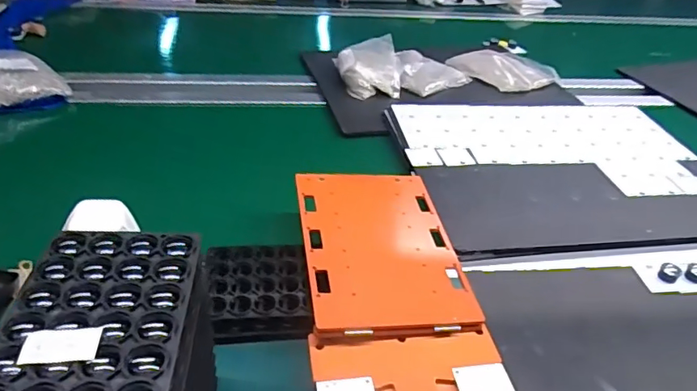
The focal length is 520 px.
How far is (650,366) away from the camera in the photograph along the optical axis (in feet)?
1.600

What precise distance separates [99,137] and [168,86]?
151 millimetres

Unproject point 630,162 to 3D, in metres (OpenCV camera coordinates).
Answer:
(0.434, -0.050, 0.794)

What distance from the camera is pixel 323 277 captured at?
499 mm

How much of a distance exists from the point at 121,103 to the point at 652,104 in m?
1.003

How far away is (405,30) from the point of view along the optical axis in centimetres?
141.9

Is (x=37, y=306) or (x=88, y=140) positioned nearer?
(x=37, y=306)

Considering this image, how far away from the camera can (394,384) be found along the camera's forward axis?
0.437 m

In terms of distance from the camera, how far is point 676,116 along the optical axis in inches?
39.32

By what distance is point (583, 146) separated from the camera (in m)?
0.825

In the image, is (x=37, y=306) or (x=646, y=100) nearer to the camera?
(x=37, y=306)

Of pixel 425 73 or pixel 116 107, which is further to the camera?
pixel 425 73

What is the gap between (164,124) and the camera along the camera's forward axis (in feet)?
2.920

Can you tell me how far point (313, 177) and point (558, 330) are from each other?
1.035 ft

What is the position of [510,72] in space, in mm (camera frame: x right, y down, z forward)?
(320, -243, 1018)

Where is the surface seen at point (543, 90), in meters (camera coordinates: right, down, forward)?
(0.385, -0.208, 1.015)

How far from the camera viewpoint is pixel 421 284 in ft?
1.660

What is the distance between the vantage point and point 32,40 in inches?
42.95

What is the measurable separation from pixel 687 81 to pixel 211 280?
3.359 ft

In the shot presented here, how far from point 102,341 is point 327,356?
213 mm

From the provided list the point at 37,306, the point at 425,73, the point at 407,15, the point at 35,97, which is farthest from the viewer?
the point at 407,15

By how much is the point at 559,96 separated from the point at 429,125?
0.342 metres

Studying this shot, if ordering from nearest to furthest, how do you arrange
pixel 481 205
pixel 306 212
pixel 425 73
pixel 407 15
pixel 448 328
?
pixel 448 328
pixel 306 212
pixel 481 205
pixel 425 73
pixel 407 15
